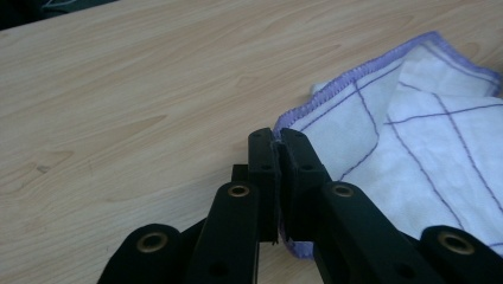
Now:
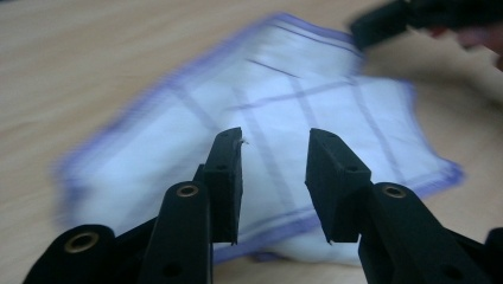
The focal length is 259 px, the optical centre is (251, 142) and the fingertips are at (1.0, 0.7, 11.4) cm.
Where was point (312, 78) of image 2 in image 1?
[454, 97]
